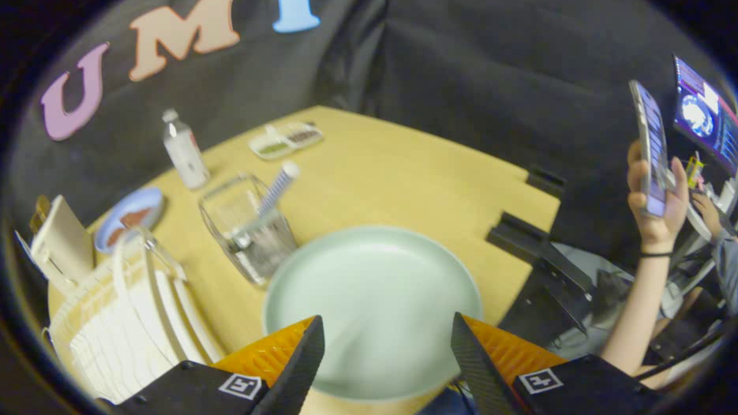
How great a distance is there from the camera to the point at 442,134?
1.11 metres

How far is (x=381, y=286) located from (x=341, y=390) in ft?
0.45

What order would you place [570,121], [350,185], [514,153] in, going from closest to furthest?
[350,185], [570,121], [514,153]

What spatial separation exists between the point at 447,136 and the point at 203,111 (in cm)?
100.4

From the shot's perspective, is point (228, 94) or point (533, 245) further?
point (228, 94)

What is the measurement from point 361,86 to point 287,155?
685 millimetres

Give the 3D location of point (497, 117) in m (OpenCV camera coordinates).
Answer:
(0.508, -0.431, 0.895)

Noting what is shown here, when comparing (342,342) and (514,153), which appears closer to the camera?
(342,342)

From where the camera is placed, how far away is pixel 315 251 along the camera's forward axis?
29.7cm

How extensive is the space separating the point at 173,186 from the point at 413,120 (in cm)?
104.2

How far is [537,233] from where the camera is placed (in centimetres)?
29.3

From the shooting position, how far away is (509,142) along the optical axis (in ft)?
3.03

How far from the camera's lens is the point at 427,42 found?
877 millimetres

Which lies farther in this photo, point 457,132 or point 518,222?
point 457,132

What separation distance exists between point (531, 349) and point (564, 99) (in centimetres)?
103.6

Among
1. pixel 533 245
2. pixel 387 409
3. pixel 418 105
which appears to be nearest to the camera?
pixel 387 409

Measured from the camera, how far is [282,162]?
1.768 ft

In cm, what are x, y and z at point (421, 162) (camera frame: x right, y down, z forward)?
(10.4, -10.6, 50.8)

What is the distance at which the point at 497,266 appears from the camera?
0.936 feet

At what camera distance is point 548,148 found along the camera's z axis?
2.704 ft

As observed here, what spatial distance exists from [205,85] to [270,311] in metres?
0.84

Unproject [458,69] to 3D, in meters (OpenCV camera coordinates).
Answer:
(0.352, -0.661, 0.877)

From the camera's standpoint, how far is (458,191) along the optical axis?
1.377 ft
